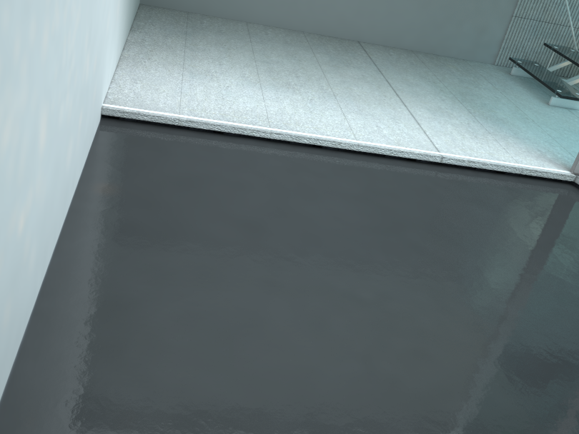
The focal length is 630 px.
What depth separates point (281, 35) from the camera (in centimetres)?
459

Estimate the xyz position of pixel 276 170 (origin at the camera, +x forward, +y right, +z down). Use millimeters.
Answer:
(2828, -56, -207)

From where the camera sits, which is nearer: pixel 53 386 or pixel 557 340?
pixel 53 386

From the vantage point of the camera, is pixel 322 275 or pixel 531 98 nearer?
pixel 322 275

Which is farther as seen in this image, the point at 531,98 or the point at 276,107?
the point at 531,98

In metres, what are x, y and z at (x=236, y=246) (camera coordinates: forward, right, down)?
(2.26, -0.19, 0.10)

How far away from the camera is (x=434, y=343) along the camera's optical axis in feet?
6.70

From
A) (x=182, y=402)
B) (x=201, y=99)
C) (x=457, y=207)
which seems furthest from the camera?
(x=201, y=99)

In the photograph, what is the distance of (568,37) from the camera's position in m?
5.08

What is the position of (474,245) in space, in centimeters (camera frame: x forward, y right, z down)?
(264, 76, 11)

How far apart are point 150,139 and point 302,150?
73 centimetres

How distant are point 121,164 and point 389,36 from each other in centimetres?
302

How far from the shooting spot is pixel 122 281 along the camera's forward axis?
196 centimetres

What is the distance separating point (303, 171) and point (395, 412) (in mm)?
1359

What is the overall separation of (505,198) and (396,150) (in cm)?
57

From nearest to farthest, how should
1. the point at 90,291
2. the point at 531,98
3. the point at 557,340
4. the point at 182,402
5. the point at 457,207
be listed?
1. the point at 182,402
2. the point at 90,291
3. the point at 557,340
4. the point at 457,207
5. the point at 531,98

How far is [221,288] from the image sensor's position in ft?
6.69

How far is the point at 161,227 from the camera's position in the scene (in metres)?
2.26

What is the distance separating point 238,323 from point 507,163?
2.00 meters

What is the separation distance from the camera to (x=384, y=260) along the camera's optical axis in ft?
7.85

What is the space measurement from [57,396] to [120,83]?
1.99m

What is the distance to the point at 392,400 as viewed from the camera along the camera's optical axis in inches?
70.5

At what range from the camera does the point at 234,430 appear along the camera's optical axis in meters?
1.59
